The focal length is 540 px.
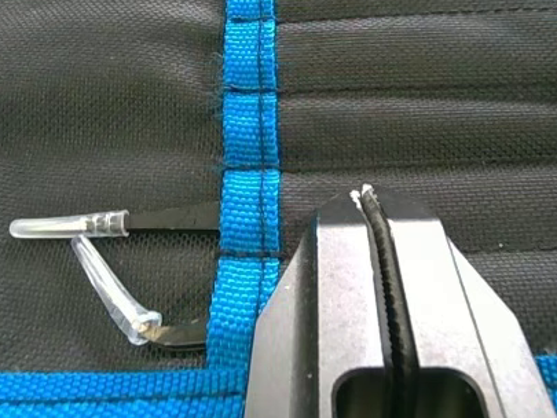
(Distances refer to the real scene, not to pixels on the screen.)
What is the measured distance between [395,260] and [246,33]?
0.255ft

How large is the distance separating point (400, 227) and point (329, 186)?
3.4cm

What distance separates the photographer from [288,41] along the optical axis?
12.5 centimetres

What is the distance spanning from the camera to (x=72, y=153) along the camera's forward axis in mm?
123

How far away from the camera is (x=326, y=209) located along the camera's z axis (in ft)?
0.284

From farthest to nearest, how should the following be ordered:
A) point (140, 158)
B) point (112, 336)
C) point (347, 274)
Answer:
point (140, 158) > point (112, 336) > point (347, 274)

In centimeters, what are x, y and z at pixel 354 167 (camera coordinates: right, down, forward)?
(1.6, -0.9, 11.4)

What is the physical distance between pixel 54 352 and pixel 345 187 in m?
0.062

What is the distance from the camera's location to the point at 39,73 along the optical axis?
129 mm

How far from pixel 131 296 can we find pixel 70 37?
0.074m

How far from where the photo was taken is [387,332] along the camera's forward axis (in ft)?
0.201

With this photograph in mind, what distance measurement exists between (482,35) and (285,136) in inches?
1.90

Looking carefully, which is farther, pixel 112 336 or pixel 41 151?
pixel 41 151

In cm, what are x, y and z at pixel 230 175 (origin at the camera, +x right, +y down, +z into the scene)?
(-1.0, -0.7, 11.4)

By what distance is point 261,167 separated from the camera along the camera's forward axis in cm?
11.4

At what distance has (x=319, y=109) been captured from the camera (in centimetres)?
11.8

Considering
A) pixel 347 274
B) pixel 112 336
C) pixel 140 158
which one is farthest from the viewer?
pixel 140 158

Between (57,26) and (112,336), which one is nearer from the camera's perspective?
(112,336)

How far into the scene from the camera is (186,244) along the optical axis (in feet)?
0.332

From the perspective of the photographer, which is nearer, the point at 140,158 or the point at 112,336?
the point at 112,336

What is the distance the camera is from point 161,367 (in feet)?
0.306

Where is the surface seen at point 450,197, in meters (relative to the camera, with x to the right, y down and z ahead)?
(0.035, -0.002, 0.109)

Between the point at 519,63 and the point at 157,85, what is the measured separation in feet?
0.265
